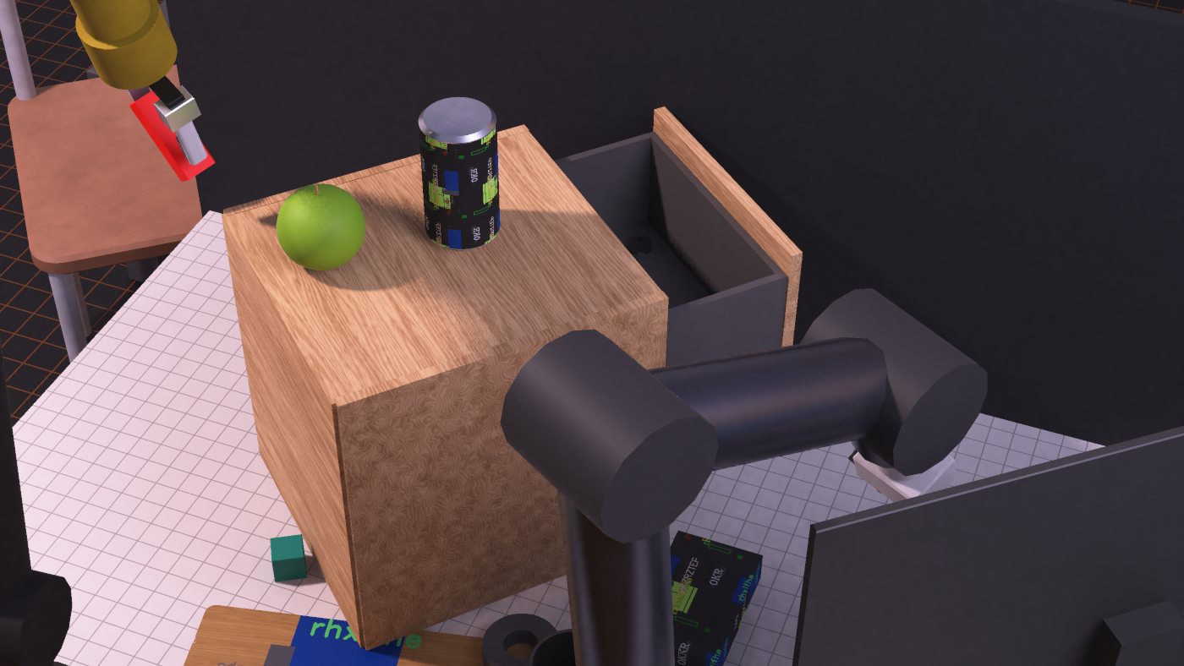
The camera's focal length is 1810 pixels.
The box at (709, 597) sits 164 cm from the camera.
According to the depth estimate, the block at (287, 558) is 168 cm from the camera.
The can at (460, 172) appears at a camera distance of 152 cm.
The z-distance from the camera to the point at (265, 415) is 172 cm.
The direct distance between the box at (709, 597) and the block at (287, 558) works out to 39 cm.
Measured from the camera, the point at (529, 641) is 164 cm away.
